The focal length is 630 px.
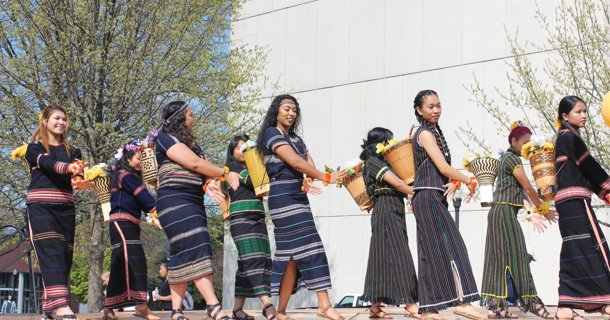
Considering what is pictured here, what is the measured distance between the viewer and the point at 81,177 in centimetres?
632

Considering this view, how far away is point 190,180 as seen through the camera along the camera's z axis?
5609 millimetres

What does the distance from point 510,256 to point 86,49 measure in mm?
8837

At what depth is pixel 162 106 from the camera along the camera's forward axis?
13.3 metres

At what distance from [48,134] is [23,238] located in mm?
2595

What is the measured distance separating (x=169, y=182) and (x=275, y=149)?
0.99 meters

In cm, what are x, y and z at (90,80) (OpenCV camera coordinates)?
(-426, -159, 1250)

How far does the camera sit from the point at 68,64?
1213cm

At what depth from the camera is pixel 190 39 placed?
13.8m

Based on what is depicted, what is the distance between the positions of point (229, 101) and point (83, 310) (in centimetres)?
3909

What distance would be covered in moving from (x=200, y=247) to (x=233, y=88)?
29.0 ft

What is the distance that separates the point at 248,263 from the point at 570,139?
3.34 metres

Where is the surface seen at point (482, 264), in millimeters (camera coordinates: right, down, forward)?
(4712, 2792, 16766)

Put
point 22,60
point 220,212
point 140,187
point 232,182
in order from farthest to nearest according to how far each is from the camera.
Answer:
point 220,212, point 22,60, point 140,187, point 232,182

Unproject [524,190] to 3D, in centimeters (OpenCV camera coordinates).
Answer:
(247, 35, 709)

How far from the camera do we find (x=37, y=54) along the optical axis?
40.2 feet

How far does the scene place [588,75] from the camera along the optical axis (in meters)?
11.8

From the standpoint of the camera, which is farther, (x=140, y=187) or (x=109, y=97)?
(x=109, y=97)

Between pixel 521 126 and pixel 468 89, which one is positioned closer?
pixel 521 126

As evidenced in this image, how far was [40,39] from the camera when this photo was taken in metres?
12.5

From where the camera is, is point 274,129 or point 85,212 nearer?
point 274,129

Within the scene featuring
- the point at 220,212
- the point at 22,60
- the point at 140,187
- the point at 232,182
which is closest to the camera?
the point at 232,182

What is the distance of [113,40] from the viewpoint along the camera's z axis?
1290 cm
